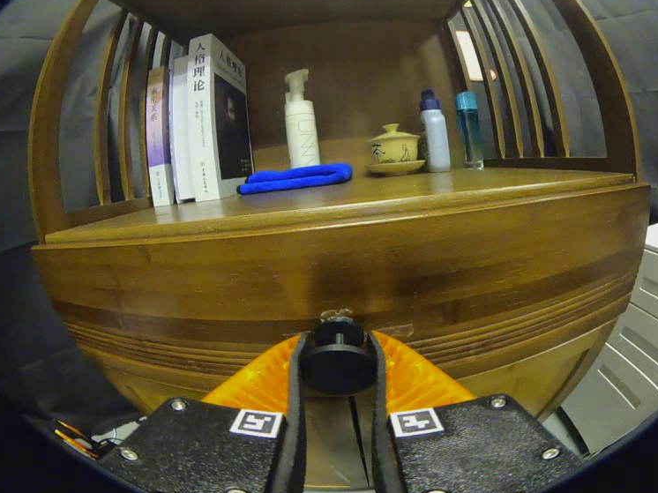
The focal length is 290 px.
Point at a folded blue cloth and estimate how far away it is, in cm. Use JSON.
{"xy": [295, 177], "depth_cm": 35.7}
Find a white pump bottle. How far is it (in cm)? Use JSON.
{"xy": [302, 120], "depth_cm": 38.0}
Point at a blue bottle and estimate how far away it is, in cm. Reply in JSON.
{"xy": [469, 129], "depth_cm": 40.3}
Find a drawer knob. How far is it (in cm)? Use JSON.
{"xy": [337, 365], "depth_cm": 11.8}
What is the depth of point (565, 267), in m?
0.147
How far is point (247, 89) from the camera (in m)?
0.469
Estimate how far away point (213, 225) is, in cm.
15.5
